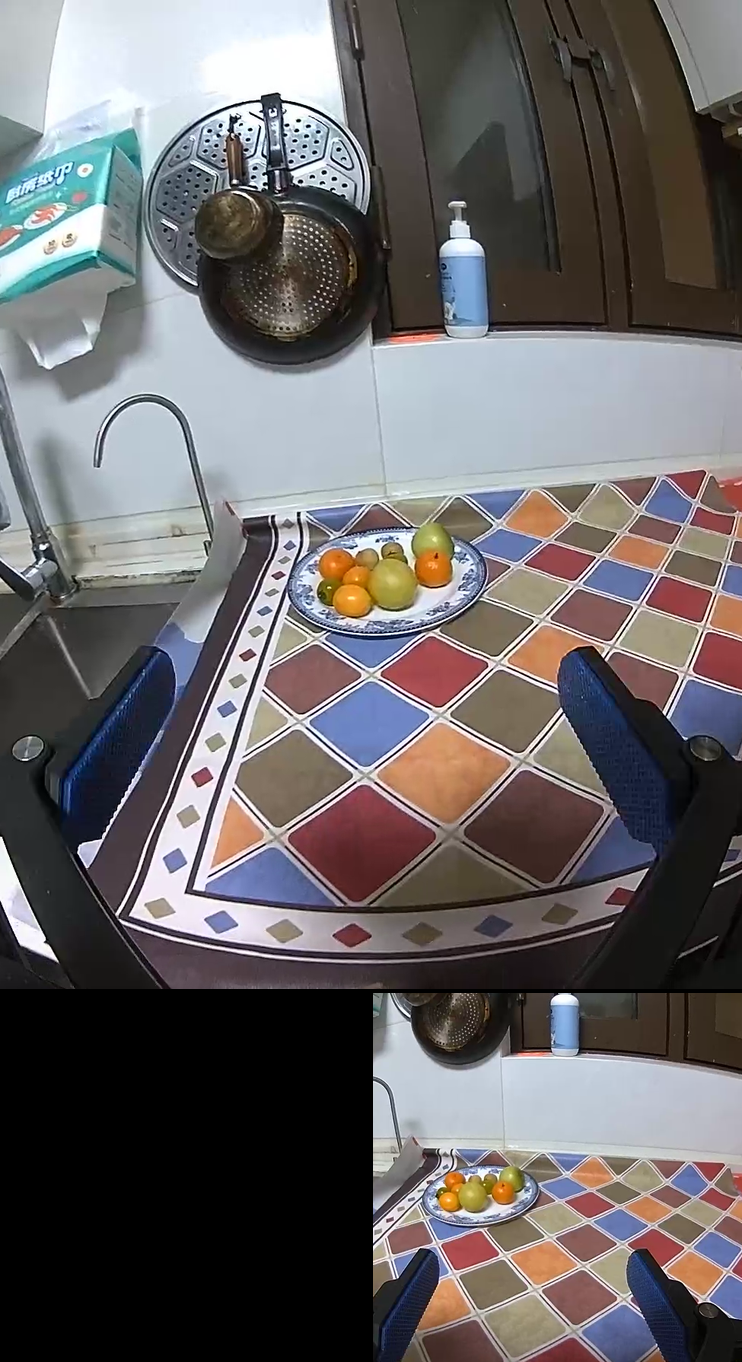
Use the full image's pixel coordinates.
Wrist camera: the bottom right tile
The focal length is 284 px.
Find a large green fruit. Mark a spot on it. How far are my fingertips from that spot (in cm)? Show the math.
Where the fingertips would meet: pixel (535, 1250), depth ~ 12.9 cm
Large green fruit: pixel (472, 1196), depth ~ 46.5 cm
Forward = object depth - fingertip depth = 46.5 - 12.9 = 33.6 cm
Right of the fingertips ~ -10.1 cm
Down from the fingertips ~ 0.5 cm
Straight-line distance = sqrt(forward**2 + right**2 + down**2) = sqrt(33.6**2 + (-10.1)**2 + 0.5**2) = 35.1 cm
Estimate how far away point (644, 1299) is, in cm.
9.3
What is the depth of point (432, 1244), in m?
0.404
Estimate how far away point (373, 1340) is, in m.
0.060
